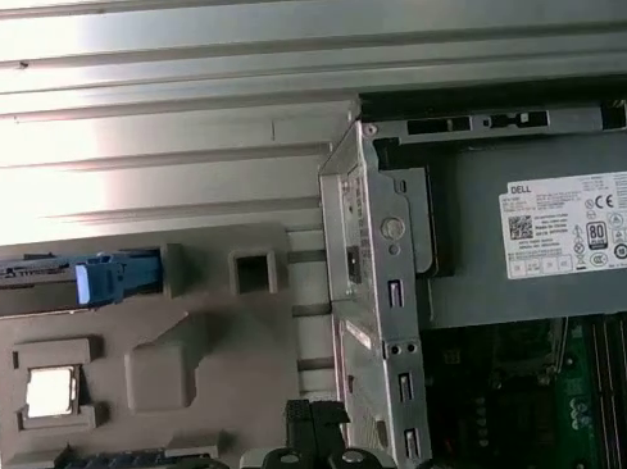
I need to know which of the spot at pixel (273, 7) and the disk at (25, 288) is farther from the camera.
the spot at pixel (273, 7)
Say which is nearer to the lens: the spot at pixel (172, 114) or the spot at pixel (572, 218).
the spot at pixel (572, 218)
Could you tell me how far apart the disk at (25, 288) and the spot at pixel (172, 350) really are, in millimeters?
69mm
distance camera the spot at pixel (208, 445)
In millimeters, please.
342mm
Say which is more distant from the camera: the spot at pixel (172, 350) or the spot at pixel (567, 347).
the spot at pixel (567, 347)
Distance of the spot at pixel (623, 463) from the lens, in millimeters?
370mm
